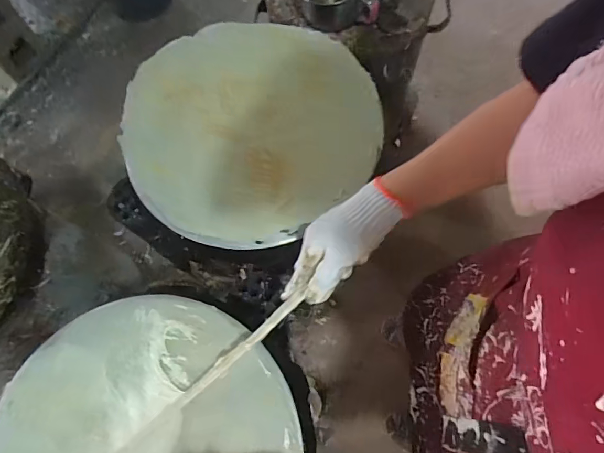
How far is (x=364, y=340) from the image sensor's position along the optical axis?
1392mm

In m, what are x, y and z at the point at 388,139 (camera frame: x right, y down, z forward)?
(0.317, -0.321, 1.535)

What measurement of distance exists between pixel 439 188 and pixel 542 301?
0.173 meters

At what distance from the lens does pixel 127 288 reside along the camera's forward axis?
1051 mm

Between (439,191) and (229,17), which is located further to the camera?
(229,17)

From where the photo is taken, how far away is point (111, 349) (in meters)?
0.542

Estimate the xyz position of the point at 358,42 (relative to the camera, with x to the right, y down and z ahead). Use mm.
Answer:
(122, -398, 901)

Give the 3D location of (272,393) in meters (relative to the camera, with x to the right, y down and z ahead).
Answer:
(-0.036, 0.205, 0.512)

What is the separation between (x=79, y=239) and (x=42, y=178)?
3.164ft

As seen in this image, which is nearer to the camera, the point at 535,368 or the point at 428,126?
the point at 535,368

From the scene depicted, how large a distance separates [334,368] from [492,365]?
958 mm

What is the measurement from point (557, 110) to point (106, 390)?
55.4cm

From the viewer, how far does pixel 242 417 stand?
49.3cm

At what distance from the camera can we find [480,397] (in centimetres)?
41.7

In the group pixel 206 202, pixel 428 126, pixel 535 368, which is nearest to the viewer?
pixel 535 368

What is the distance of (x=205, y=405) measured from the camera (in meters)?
0.488

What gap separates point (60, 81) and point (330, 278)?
6.115ft

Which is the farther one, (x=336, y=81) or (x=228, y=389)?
(x=336, y=81)

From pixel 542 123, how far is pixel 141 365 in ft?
1.666

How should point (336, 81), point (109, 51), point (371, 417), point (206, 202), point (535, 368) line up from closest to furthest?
point (535, 368) < point (206, 202) < point (336, 81) < point (371, 417) < point (109, 51)

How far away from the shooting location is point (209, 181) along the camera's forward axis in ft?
2.025

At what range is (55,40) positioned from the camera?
1816 millimetres

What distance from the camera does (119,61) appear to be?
6.296ft
